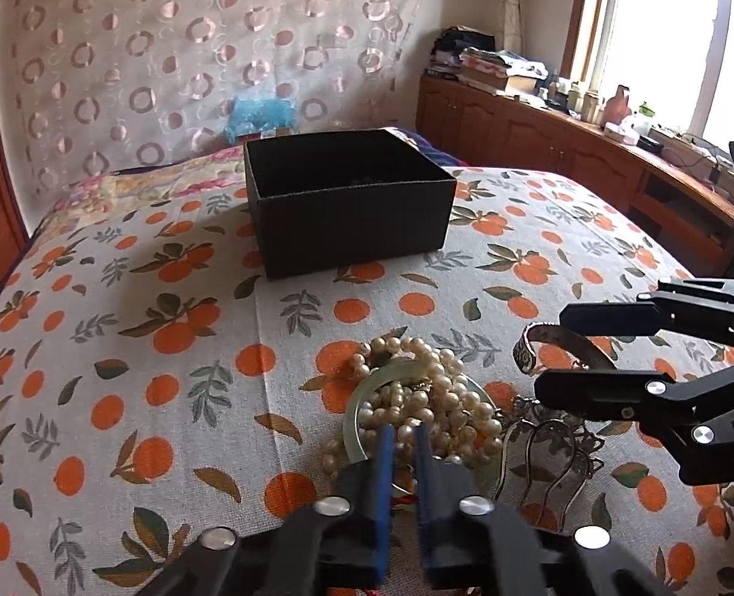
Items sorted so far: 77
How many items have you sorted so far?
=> I have sorted 77 items so far.
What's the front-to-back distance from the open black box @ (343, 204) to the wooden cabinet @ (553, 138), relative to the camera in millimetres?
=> 1108 mm farther.
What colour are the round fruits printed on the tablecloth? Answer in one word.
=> Orange
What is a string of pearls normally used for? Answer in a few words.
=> Wearing as jewellery.
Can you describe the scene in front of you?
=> A fruit-patterned cloth covers a large surface, with an open box and a small pile of jewellery, including pearls and a pale green bangle, resting on it. Gripper jaws reach in from the bottom and the right. Behind are a patterned curtain and a long wooden cabinet cluttered with items beside a bright window.
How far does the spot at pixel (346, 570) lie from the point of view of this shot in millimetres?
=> Maybe 59 mm.
